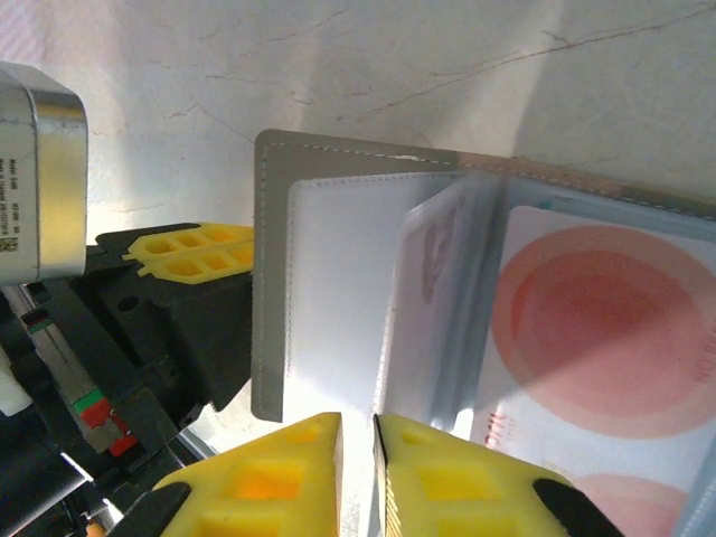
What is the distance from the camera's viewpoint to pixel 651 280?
0.10 metres

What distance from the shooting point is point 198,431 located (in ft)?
1.06

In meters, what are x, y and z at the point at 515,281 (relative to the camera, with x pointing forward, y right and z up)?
(0.122, 0.045, -0.003)

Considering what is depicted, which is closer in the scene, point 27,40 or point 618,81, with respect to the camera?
point 618,81

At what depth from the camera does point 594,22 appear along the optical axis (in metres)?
0.10

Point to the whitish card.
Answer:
(420, 302)

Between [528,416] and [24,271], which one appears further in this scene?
[528,416]

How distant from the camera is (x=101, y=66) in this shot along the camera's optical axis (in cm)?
26.6

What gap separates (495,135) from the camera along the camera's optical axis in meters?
0.12

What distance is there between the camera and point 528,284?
0.12 meters

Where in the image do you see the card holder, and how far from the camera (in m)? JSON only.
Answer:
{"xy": [269, 280], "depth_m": 0.139}

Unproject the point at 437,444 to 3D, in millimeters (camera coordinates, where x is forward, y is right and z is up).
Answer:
(75, 15, -30)

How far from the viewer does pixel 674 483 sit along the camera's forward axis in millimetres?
109

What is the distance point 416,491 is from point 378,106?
0.12 metres

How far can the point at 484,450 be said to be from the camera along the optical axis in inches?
2.85

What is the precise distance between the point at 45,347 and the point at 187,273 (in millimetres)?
47

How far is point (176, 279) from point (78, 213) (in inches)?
1.62

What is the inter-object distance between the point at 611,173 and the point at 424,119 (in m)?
0.06

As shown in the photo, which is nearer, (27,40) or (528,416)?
(528,416)
